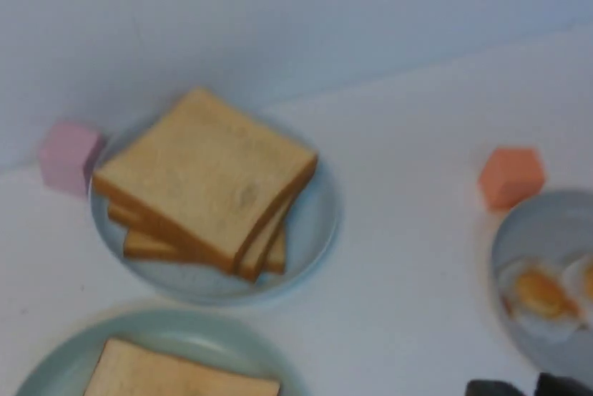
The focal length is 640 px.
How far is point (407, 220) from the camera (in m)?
0.535
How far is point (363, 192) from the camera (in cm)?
54.4
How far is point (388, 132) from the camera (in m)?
0.580
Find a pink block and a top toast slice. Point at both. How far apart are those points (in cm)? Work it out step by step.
Pink block: at (73, 142), depth ≈ 47.0 cm
Top toast slice: at (209, 172), depth ≈ 44.9 cm
Offset across the image ≈ 10.4 cm
Depth offset = 47.0 - 44.9 = 2.1 cm
Total distance = √(offset across the image² + depth offset²) = √(10.4² + 2.1²) = 10.6 cm
